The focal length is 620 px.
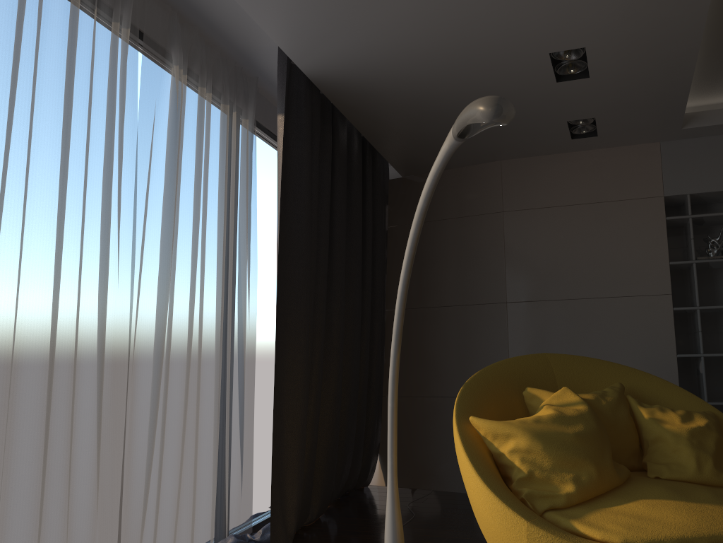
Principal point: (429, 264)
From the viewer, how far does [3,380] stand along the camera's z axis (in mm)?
2002

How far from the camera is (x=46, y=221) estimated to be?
220cm

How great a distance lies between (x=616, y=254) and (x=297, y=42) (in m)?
2.65

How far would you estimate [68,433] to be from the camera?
2248 millimetres

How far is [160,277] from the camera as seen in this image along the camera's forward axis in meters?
2.78

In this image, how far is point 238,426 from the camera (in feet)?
11.1

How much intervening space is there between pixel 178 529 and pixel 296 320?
113 centimetres

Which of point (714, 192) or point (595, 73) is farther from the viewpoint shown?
point (714, 192)

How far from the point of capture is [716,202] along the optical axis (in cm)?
462

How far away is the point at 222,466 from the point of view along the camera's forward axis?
3.25m

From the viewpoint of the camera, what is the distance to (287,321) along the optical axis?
3.32 metres

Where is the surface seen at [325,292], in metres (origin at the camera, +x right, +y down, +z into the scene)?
(-0.64, 0.16, 3.79)

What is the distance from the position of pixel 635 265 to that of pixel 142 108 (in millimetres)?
3266

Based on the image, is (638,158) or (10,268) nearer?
(10,268)

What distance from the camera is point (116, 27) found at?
257 centimetres

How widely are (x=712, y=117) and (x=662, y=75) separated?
0.99 m

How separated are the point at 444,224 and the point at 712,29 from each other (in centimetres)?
235

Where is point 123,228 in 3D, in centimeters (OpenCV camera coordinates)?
(-129, -16, 262)

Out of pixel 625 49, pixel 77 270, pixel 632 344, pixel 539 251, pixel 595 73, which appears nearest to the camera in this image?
pixel 77 270

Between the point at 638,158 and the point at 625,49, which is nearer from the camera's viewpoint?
the point at 625,49

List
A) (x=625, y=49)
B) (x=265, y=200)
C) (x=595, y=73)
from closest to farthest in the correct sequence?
(x=625, y=49) → (x=595, y=73) → (x=265, y=200)

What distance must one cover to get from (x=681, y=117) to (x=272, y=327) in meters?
2.99

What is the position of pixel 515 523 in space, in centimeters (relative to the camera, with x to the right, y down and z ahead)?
(29, 89, 216)
